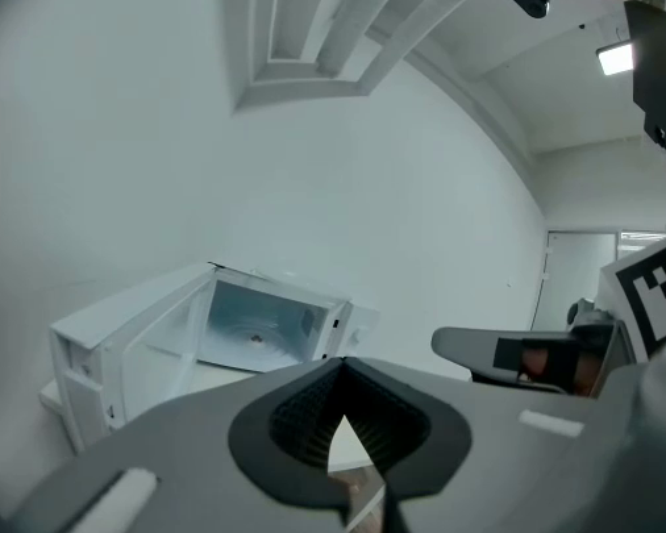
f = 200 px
Of the two, the open microwave @ (257, 324) and the surface at (284, 155), the farther is the surface at (284, 155).
Relative to the camera, the surface at (350, 187) sits at a depth of 88.6 cm.
Going straight from the open microwave @ (257, 324) to the surface at (467, 128) covers 188.4 cm.
